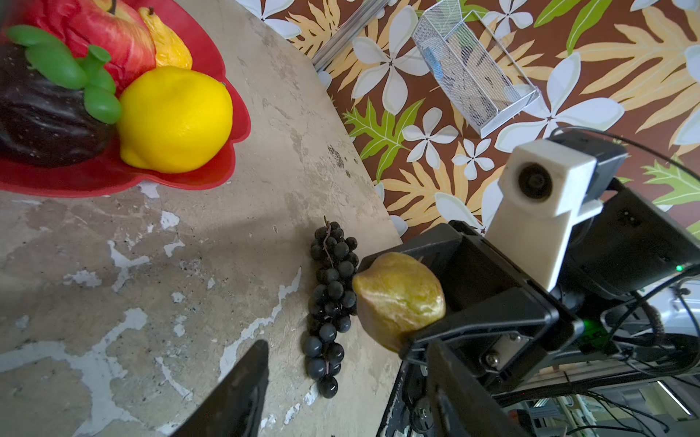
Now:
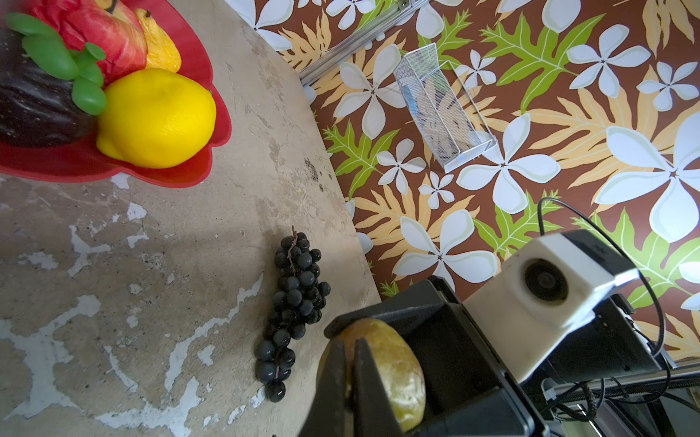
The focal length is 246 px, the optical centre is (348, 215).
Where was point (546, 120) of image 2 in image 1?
[601, 56]
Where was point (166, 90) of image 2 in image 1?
[178, 87]
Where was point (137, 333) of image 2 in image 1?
[185, 341]
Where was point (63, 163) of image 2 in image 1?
[89, 178]
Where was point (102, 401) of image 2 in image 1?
[161, 412]
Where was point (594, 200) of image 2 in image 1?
[673, 141]
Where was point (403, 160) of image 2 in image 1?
[432, 131]
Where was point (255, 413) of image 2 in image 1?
[310, 411]
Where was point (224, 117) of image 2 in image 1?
[241, 111]
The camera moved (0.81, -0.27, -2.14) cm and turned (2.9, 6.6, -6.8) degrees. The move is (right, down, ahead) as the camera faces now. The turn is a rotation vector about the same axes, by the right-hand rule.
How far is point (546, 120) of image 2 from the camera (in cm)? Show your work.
Same point in image 1: (601, 56)
Lens distortion: small, but non-square pixels can throw off triangulation
Estimated depth: about 60.2 cm
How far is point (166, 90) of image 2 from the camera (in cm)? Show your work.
Same point in image 1: (178, 87)
Lens distortion: small, but non-square pixels can throw off triangulation
Estimated depth: about 18.2 cm
